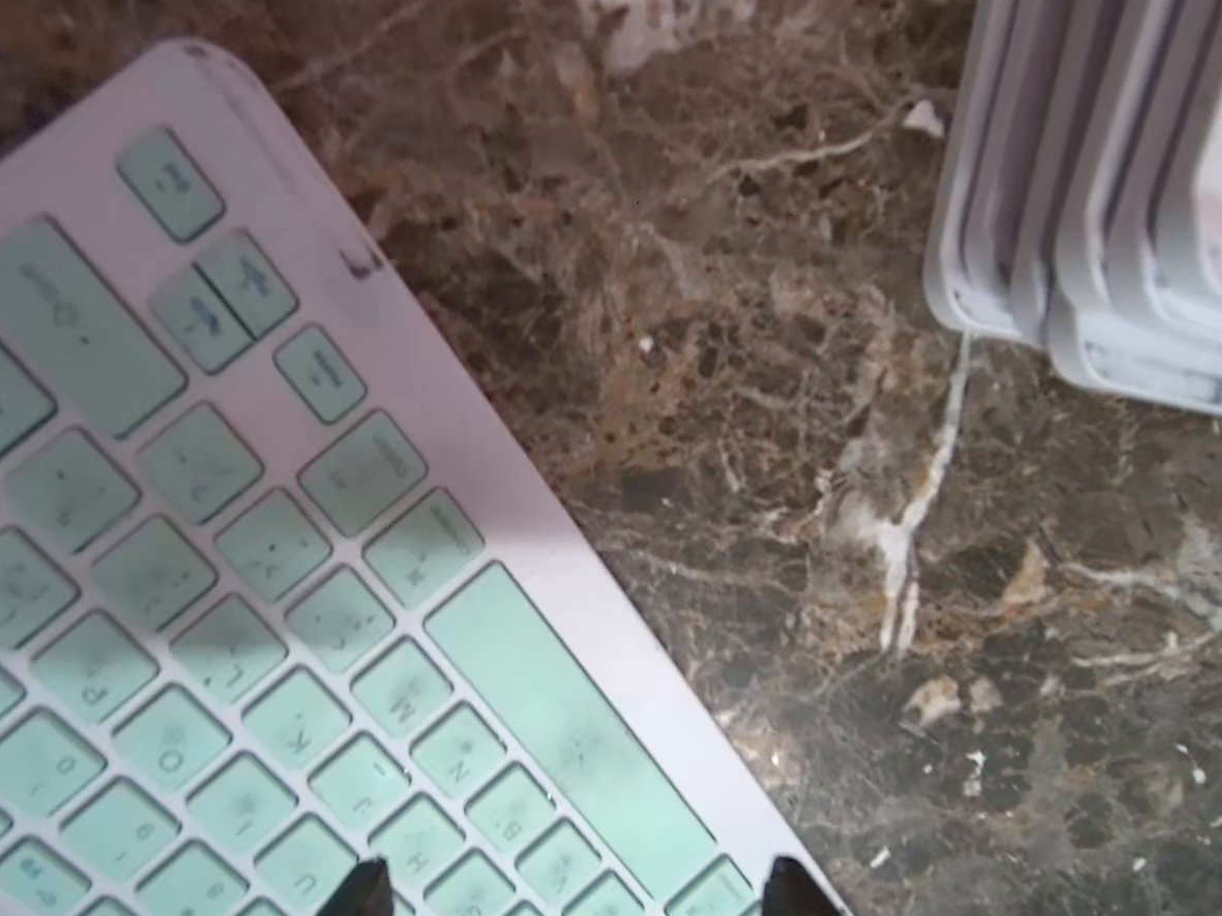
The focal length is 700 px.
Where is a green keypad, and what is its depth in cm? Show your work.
Position in the image: (197, 464)
Edges: (161, 496), (235, 434)
Apparent size = sqrt((235 - 161)**2 + (496 - 434)**2) = 97 px
Real size ~ 1.6 cm
Distance from the camera = focal length * real size / apparent size = 700 * 1.6 / 97 = 11.5 cm
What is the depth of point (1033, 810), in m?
0.186
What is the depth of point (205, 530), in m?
0.122
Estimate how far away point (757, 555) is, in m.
0.150
